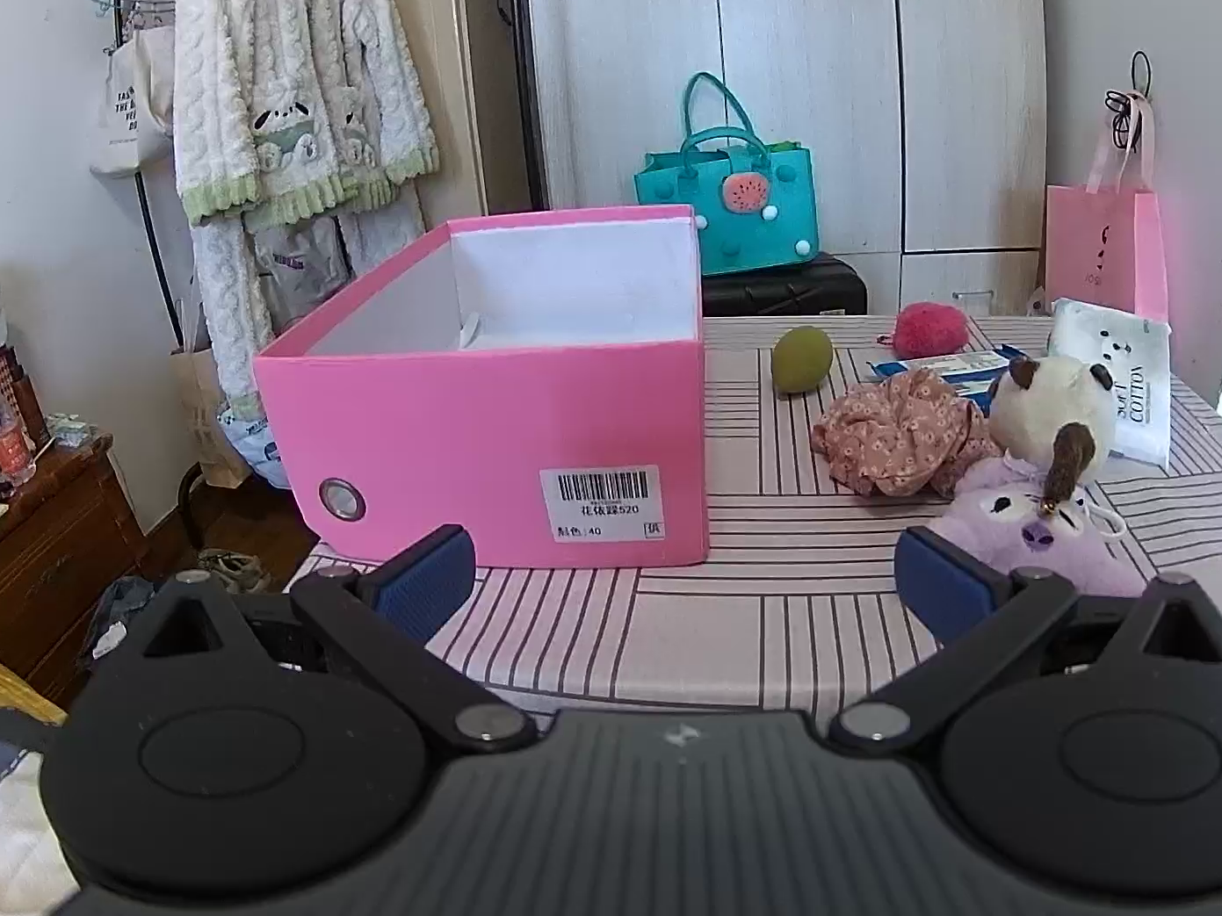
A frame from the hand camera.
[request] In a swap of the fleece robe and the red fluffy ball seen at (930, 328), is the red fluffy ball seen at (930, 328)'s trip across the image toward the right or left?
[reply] left
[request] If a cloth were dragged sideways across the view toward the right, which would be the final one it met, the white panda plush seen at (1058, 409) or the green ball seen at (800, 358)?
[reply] the white panda plush
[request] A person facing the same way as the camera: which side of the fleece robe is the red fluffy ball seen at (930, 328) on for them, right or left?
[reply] right
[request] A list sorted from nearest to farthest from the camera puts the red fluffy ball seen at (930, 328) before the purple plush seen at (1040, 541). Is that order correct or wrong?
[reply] wrong
